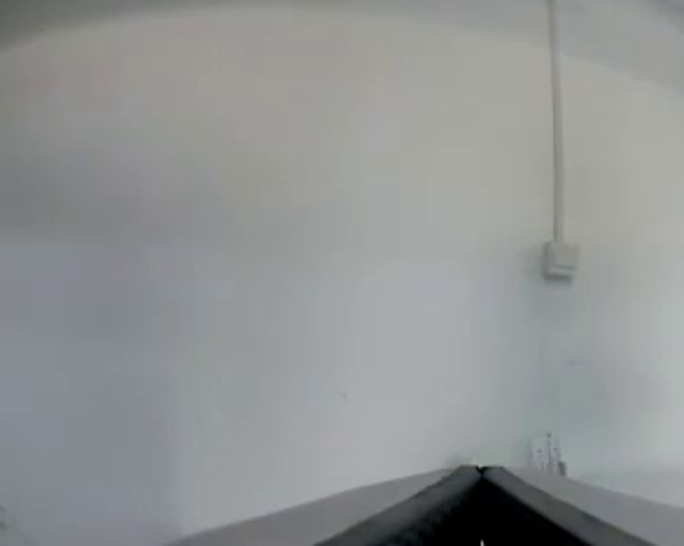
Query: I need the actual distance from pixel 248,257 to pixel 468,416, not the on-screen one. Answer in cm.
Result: 63.8
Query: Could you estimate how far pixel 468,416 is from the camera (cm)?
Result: 74.1
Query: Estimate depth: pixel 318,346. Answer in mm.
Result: 821
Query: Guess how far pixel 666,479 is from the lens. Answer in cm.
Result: 55.0
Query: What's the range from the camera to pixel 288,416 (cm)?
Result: 80.5
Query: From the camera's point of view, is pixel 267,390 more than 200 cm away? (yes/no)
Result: No.
